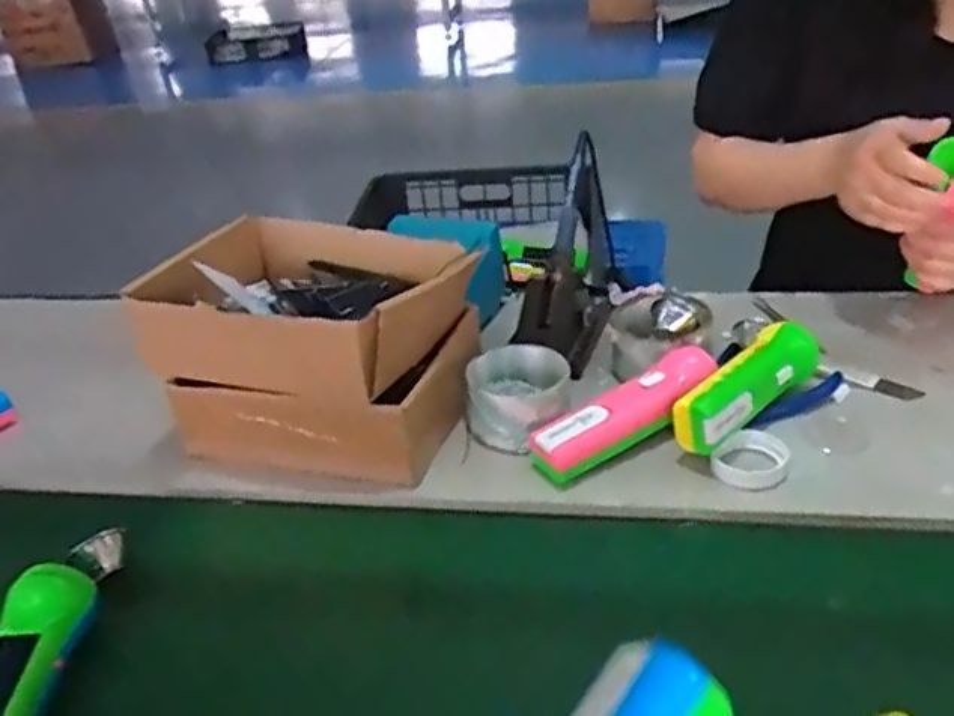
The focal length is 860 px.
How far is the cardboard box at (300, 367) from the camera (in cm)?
71.8
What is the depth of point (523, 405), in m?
0.67
